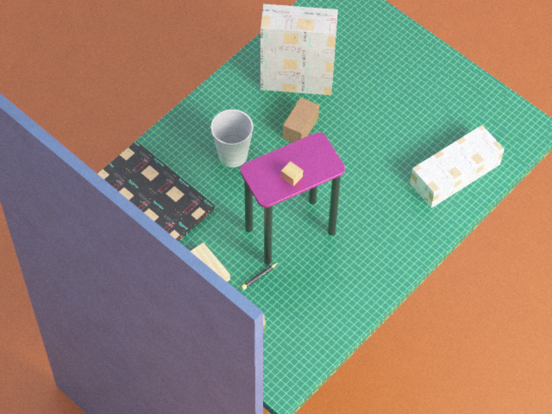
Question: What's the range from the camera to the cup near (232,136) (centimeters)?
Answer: approx. 317 cm

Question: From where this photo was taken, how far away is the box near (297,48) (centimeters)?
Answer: approx. 311 cm

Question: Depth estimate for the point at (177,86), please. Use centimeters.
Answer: approx. 419 cm

